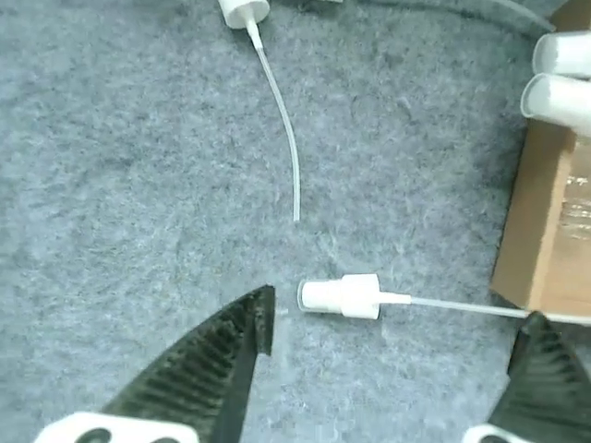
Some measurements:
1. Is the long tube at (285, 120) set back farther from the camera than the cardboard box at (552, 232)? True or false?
True.
